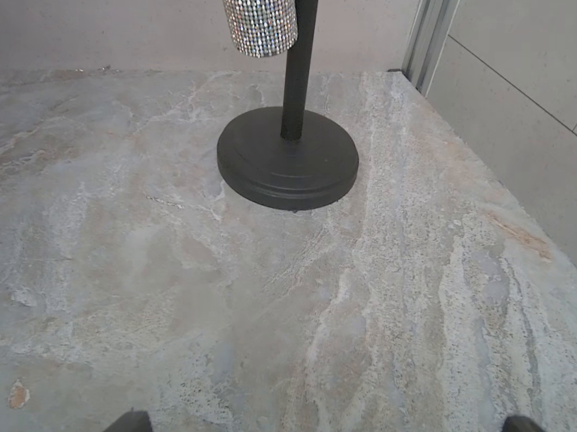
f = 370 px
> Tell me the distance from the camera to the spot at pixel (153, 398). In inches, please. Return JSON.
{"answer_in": 7.0}
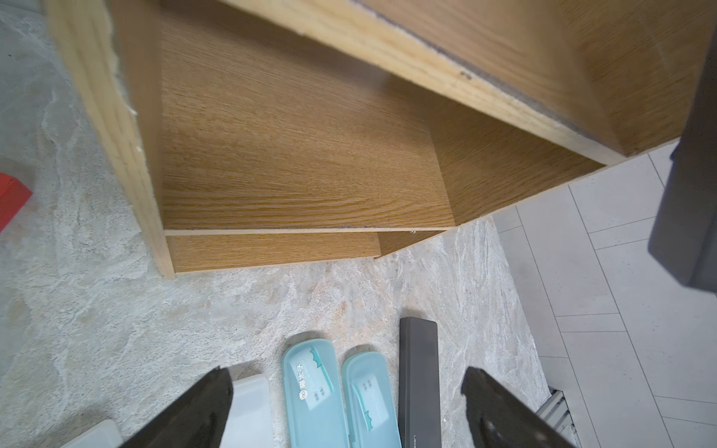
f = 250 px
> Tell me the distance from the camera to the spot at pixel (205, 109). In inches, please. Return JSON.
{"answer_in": 7.3}
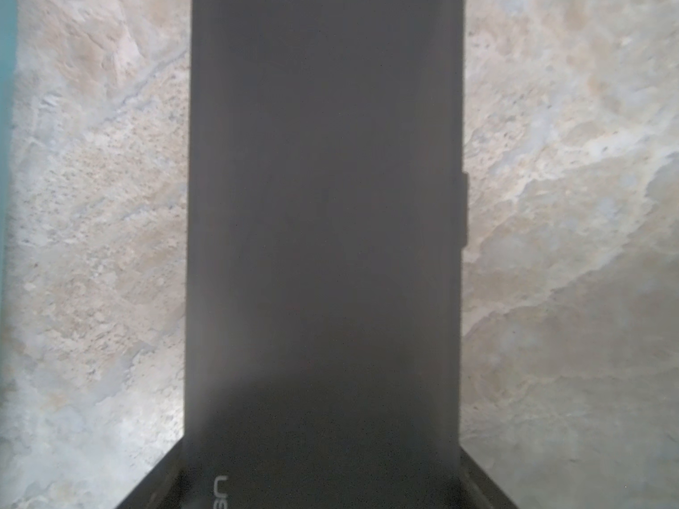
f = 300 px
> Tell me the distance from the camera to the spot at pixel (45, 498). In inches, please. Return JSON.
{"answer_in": 3.6}
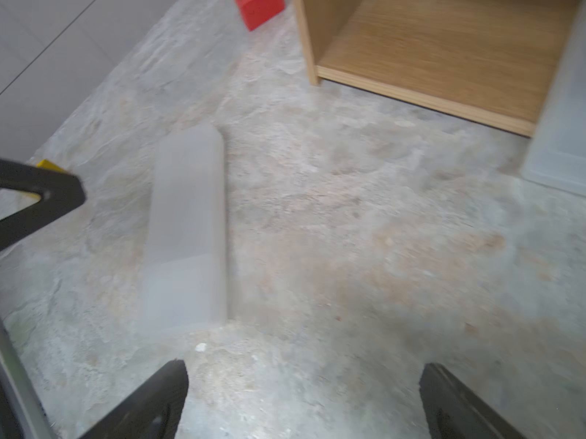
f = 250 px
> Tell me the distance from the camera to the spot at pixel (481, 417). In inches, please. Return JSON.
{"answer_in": 2.4}
